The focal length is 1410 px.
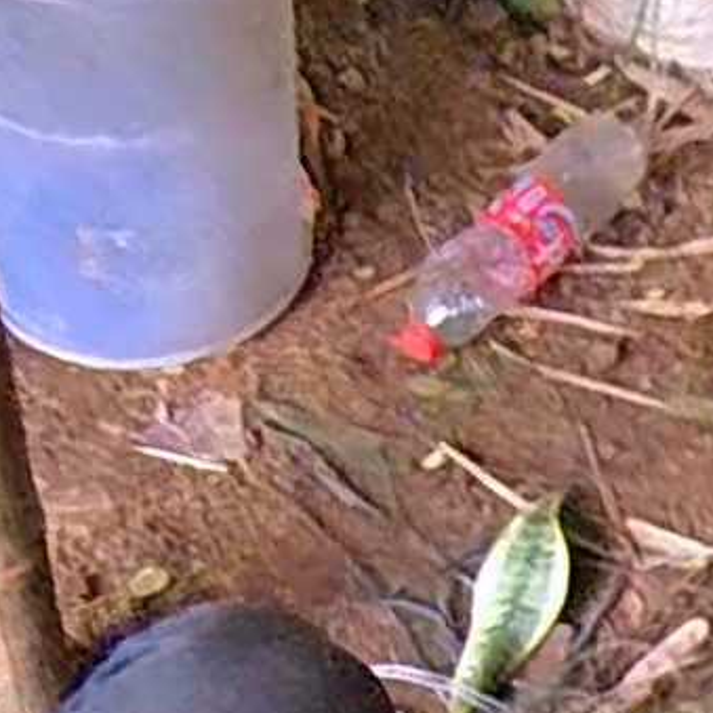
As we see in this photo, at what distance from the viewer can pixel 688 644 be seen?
1001mm

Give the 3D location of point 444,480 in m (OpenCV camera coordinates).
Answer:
(0.071, 0.099, 1.122)

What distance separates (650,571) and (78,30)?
0.59m

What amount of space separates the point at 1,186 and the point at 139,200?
0.11 meters

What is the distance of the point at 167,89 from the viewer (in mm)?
1083

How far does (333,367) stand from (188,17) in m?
0.32

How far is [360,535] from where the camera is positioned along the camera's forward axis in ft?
3.60

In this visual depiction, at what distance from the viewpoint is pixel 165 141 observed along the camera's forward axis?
1.10 metres

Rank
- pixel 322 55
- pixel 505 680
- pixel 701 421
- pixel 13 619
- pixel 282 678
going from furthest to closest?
pixel 322 55
pixel 701 421
pixel 505 680
pixel 13 619
pixel 282 678

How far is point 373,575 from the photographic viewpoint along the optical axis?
3.497 feet

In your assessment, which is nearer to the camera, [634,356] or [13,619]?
[13,619]

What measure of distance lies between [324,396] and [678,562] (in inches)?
12.85

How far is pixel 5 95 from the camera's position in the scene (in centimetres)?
105.1

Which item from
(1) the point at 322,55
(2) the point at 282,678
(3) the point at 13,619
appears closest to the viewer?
(2) the point at 282,678

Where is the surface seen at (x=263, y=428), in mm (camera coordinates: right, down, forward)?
(-77, 60, 1178)

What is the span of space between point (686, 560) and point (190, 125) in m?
0.51

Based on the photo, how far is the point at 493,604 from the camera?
1024mm

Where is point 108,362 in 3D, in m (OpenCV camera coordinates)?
(-0.216, 0.006, 1.238)

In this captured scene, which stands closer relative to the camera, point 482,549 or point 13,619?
point 13,619

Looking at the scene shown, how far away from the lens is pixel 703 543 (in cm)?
106.6

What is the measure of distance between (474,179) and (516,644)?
579mm

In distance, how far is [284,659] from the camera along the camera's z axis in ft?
1.59

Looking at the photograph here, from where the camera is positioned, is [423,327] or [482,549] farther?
[423,327]
